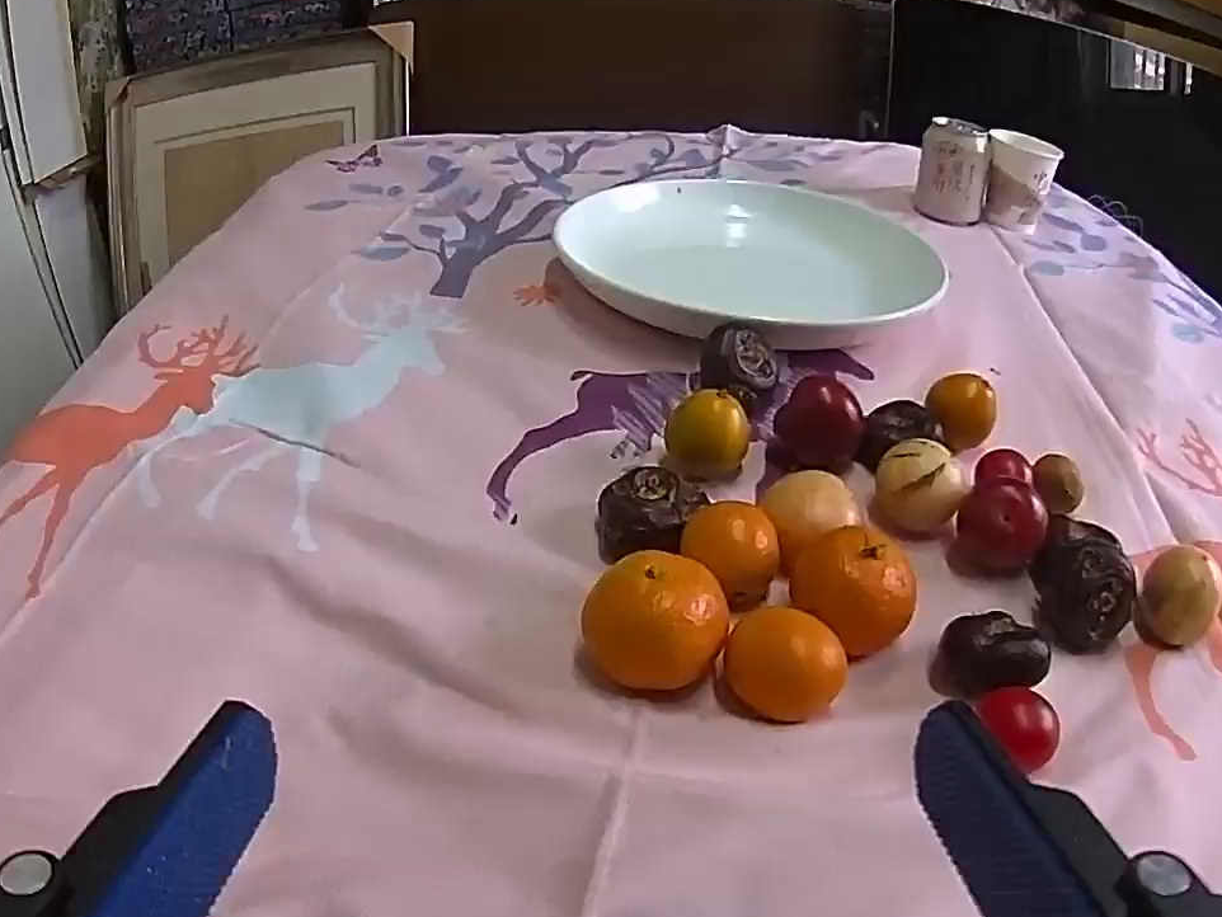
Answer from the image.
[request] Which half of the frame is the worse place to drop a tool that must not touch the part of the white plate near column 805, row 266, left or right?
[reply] Right
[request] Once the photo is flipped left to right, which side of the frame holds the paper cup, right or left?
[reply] Left
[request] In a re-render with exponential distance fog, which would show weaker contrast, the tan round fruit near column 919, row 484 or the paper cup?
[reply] The paper cup
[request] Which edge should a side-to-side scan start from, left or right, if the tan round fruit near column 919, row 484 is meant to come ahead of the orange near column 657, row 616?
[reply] Right
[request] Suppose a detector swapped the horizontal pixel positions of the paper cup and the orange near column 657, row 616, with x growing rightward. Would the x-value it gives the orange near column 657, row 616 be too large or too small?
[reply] Too large
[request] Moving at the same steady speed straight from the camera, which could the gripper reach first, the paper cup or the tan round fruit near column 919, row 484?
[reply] The tan round fruit
